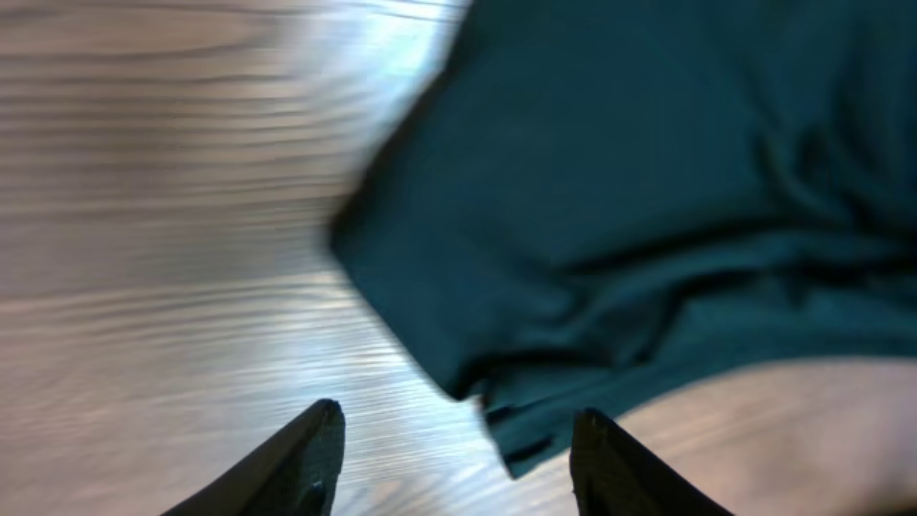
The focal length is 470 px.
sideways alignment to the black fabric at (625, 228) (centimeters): right by 10
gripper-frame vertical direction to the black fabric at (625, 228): down
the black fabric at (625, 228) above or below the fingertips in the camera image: above
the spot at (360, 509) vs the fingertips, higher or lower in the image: lower
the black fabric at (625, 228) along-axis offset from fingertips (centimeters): 19
